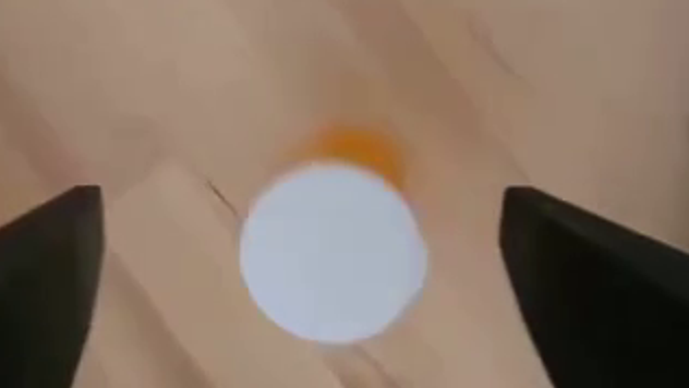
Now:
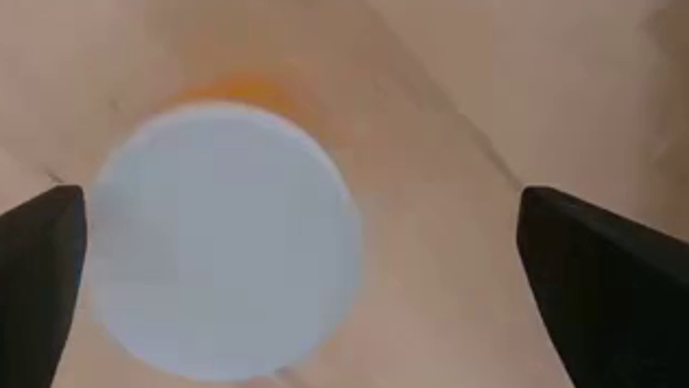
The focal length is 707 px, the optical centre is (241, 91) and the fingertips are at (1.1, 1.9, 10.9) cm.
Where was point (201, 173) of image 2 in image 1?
[323, 205]
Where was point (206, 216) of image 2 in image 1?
[323, 233]
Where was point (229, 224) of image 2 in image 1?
[337, 239]
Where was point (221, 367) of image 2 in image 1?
[311, 329]
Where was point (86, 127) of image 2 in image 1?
[238, 154]
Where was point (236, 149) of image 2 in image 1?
[348, 193]
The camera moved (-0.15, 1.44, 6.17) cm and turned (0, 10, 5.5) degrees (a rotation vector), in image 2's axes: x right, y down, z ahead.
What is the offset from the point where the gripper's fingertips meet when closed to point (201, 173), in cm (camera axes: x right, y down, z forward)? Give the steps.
In image 1: (323, 205)
Lens distortion: small
With the camera's turn undone = (323, 205) rotated by (0, -10, -5.5) degrees = (210, 202)
Shift in y = 202 - 173 = 29 px
Pixels from centre = 202 - 91 = 111 px
Depth = (focal length × move down - pixels from centre × move ahead) / shift = (707 × 1.44 - 111 × 6.17) / 29 = (1018.08 - 684.87) / 29 = 333.21 / 29 = 11.5 cm
Right of the camera = (x - centre x) × depth / focal length = (201 - 241) × 11.5 / 707 = -0.7 cm
Down from the camera = (y - centre y) × depth / focal length = (173 - 91) × 11.5 / 707 = 1.3 cm
From the fingertips = (right, down, depth) - fingertips = (-0.7, 1.3, 11.5) - (1.1, 1.9, 10.9) = (-1.8, -0.6, 0.6) cm
Between the fingers? maybe
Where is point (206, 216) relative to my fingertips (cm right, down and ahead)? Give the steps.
In image 1: (323, 233)
Lens distortion: small, but the shift is too small to rely on once the turn is undone
Estimated depth ≈ 10.8 cm
Right of the camera = (x - centre x) × depth / focal length = (206 - 241) × 10.8 / 707 = -0.5 cm
Down from the camera = (y - centre y) × depth / focal length = (216 - 91) × 10.8 / 707 = 1.9 cm
From the fingertips = (right, down, depth) - fingertips = (-0.5, 1.9, 10.8) - (1.1, 1.9, 10.9) = (-1.6, 0.0, -0.1) cm
Between the fingers? yes
